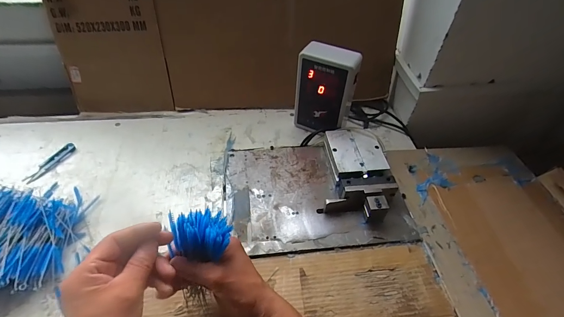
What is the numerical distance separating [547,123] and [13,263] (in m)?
1.037

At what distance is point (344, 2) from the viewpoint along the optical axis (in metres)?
0.619

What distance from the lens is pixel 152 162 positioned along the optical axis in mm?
610

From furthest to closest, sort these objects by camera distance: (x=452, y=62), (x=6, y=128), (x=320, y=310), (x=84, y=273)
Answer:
(x=452, y=62), (x=6, y=128), (x=320, y=310), (x=84, y=273)

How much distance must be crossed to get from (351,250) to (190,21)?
1.818 feet

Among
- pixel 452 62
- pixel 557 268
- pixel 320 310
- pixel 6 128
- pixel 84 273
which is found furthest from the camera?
pixel 452 62

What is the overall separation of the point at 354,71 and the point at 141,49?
0.461 m

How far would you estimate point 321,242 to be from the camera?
0.486m

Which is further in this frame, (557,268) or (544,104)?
(544,104)

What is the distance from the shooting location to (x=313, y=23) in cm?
63.8

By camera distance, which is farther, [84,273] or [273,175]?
[273,175]

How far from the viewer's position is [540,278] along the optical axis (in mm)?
462

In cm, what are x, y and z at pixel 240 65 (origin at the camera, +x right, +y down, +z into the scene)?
(-9.4, -21.4, 69.5)

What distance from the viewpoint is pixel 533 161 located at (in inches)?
27.91

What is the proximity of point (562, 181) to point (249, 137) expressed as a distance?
0.610 meters

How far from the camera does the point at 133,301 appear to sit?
281 mm

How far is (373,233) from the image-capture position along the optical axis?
501 millimetres

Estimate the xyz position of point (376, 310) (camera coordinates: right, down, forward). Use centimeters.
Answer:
(13.3, 21.4, 42.6)

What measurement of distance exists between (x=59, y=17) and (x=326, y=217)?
67.9 cm

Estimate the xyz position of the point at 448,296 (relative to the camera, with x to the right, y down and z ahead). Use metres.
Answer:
(0.243, 0.201, 0.441)

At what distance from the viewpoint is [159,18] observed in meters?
0.632

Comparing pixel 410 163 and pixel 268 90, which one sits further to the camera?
pixel 268 90

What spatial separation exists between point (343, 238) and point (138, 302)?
31.2 centimetres
